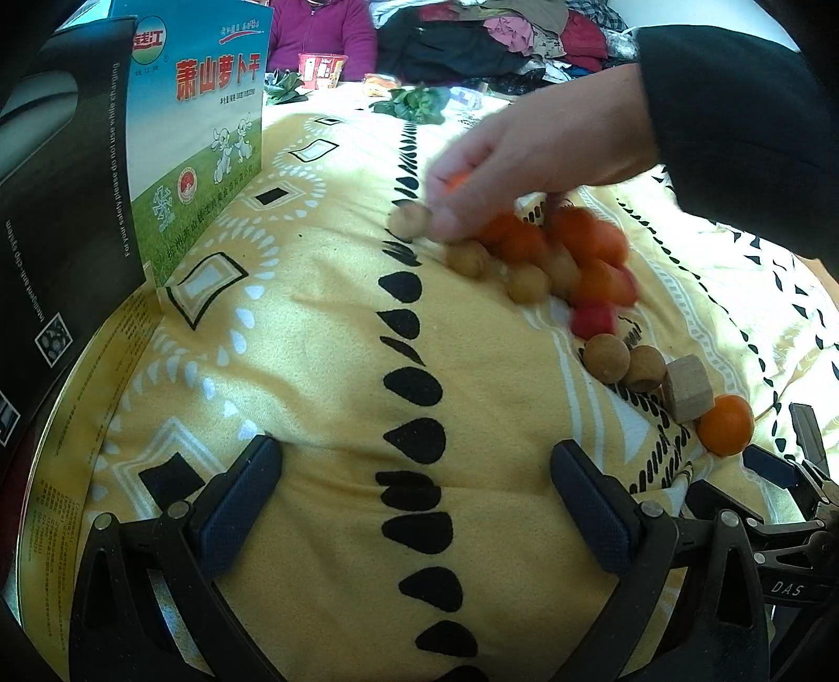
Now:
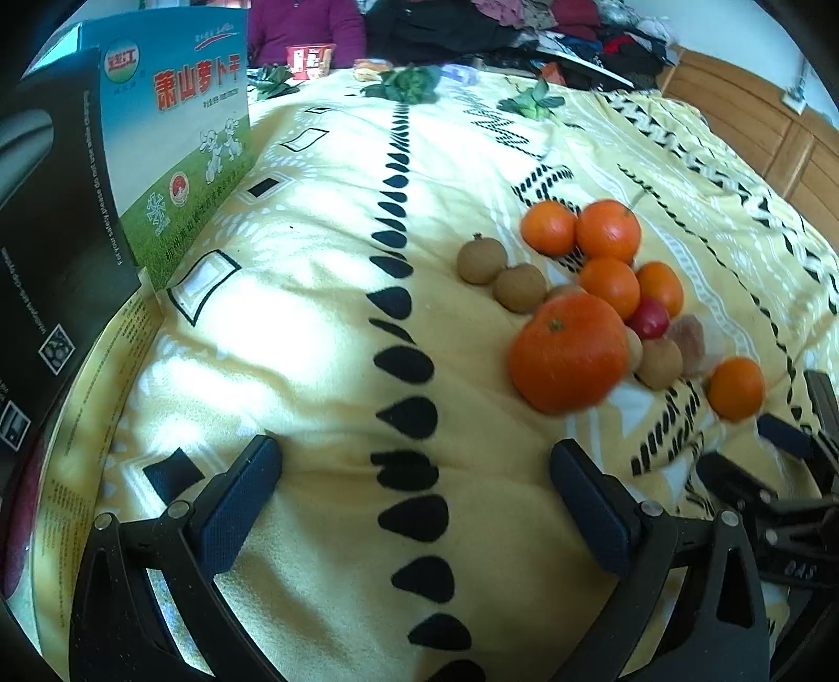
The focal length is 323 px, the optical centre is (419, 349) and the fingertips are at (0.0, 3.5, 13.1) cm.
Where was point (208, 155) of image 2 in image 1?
[218, 154]
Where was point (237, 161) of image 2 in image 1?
[245, 164]
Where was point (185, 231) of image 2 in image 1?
[189, 230]
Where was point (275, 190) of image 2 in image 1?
[283, 200]
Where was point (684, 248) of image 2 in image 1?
[678, 284]
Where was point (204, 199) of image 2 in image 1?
[210, 199]
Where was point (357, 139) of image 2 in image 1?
[366, 156]
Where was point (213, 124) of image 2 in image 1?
[227, 122]
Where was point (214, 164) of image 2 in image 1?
[223, 165]
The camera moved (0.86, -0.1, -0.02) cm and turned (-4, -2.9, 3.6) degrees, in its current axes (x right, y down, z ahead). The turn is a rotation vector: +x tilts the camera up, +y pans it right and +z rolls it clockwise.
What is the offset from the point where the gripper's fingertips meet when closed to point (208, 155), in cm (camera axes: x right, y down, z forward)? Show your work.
Match in image 1: (218, 154)
Lens distortion: too large to triangulate
Estimated depth: about 14.9 cm
Right of the camera: about -13.9 cm
Down from the camera: about -12.7 cm
Offset = (right, down, depth) - fingertips = (-13.9, -12.7, 14.9) - (0.0, 3.5, 13.1) = (-13.9, -16.2, 1.8) cm
Between the fingers? no
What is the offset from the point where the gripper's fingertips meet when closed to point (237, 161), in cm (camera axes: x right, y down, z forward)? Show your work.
Match in image 1: (245, 164)
Lens distortion: too large to triangulate
Estimated depth: about 19.1 cm
Right of the camera: about -14.3 cm
Down from the camera: about -14.7 cm
Offset = (right, down, depth) - fingertips = (-14.3, -14.7, 19.1) - (0.0, 3.5, 13.1) = (-14.3, -18.2, 6.0) cm
Between the fingers? no
